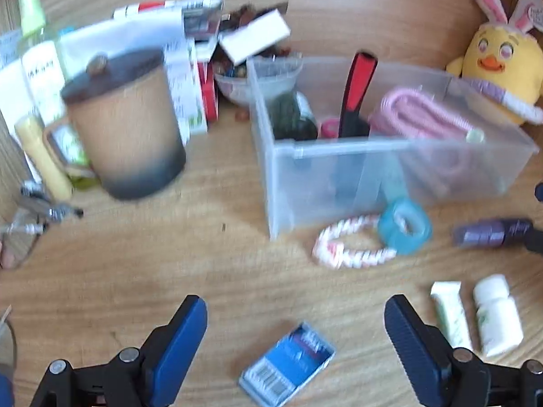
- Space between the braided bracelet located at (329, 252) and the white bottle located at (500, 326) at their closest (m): 0.063
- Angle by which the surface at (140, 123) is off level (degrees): 89
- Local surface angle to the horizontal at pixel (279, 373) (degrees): 0
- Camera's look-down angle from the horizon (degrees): 47
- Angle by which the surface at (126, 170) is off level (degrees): 90
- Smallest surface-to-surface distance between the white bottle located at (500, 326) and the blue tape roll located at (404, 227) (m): 0.049
